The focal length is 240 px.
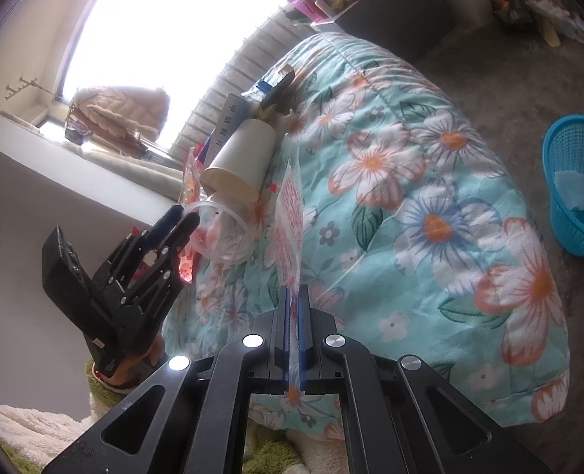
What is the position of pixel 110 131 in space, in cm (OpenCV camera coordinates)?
(-152.9, -87.8, 143.8)

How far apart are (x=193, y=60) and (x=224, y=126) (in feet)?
7.399

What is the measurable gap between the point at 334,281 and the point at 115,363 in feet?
0.664

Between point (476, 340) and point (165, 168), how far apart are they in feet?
6.247

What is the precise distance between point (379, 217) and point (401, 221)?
0.015m

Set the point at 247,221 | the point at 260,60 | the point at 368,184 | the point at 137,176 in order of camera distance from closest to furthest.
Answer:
the point at 368,184 < the point at 247,221 < the point at 137,176 < the point at 260,60

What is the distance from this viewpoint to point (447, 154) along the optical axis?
0.391 feet

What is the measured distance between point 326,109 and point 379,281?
0.184m

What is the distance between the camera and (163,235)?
0.738ft

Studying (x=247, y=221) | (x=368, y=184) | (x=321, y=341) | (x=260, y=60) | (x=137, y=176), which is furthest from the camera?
(x=260, y=60)

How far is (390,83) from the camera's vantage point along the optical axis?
0.548ft

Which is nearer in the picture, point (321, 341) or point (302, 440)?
point (321, 341)

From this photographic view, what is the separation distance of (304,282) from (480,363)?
0.131m

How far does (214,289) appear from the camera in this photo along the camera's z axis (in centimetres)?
28.7

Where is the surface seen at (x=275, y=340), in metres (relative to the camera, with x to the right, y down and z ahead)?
(-0.006, 0.038, 0.082)

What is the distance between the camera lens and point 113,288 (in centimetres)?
17.6

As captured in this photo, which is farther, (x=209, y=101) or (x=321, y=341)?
(x=209, y=101)

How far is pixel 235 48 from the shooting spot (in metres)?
1.691

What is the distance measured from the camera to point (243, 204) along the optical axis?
28.9 centimetres

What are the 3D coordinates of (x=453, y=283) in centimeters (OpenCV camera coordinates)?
(8.0, 2.4, 9.8)

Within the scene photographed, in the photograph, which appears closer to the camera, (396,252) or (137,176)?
(396,252)

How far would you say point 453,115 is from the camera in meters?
0.126

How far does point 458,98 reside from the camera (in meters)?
0.590
